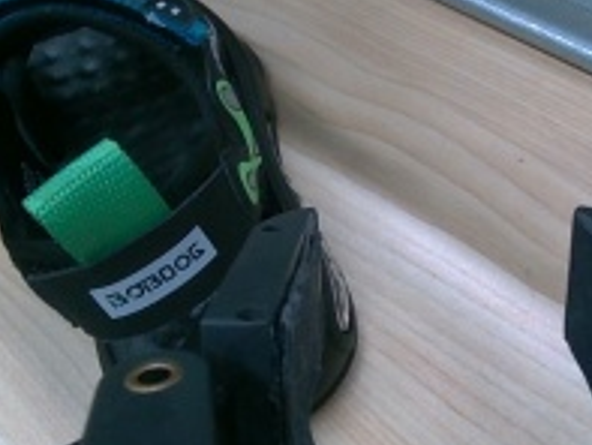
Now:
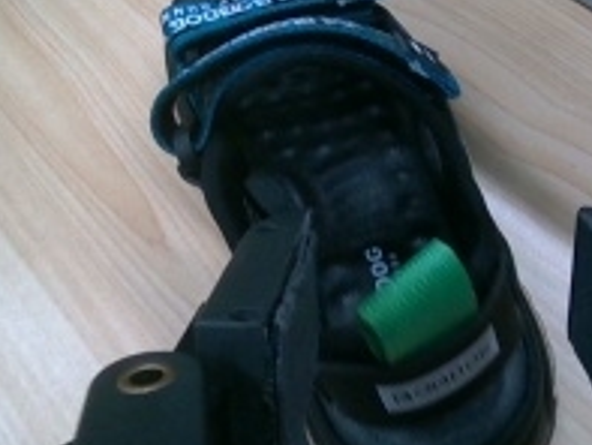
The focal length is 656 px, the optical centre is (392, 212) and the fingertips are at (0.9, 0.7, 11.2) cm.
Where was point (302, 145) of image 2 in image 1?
[116, 127]
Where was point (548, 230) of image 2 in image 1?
[360, 184]
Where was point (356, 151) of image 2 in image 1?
[165, 127]
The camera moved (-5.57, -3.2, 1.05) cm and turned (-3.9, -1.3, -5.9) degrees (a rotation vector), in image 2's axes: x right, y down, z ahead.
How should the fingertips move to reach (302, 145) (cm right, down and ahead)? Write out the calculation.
Match in image 1: (116, 127)
Lens distortion: small
Without the rotation = (116, 127) rotated by (3.9, 1.3, 5.9) degrees = (142, 55)
Shift in x = 142 - 302 = -160 px
Pixels from centre = 142 - 392 = -250 px
Depth = (focal length * move right - pixels from centre * move ahead) / shift = (656 * (-5.57) - (-250) * 1.05) / (-160) = (-3653.92 - (-262.5)) / (-160) = -3391.42 / (-160) = 21.2 cm
Right of the camera = (x - centre x) * depth / focal length = (302 - 392) * 21.2 / 656 = -2.9 cm
Down from the camera = (y - centre y) * depth / focal length = (145 - 212) * 21.2 / 656 = -2.2 cm
Offset = (right, down, depth) - fingertips = (-2.9, -2.2, 21.2) - (0.9, 0.7, 11.2) = (-3.8, -2.9, 10.0) cm
Is that point where the fingertips would close? no
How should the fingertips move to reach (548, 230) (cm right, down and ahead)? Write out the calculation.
Match in image 1: (360, 184)
Lens distortion: small
Without the rotation = (360, 184) rotated by (3.9, 1.3, 5.9) degrees = (380, 137)
Shift in x = 380 - 548 = -168 px
Pixels from centre = 380 - 392 = -12 px
Depth = (focal length * move right - pixels from centre * move ahead) / shift = (656 * (-5.57) - (-12) * 1.05) / (-168) = (-3653.92 - (-12.6)) / (-168) = -3641.32 / (-168) = 21.7 cm
Right of the camera = (x - centre x) * depth / focal length = (548 - 392) * 21.7 / 656 = 5.2 cm
Down from the camera = (y - centre y) * depth / focal length = (230 - 212) * 21.7 / 656 = 0.6 cm
Offset = (right, down, depth) - fingertips = (5.2, 0.6, 21.7) - (0.9, 0.7, 11.2) = (4.3, -0.1, 10.5) cm
Is that point where the fingertips would close? no
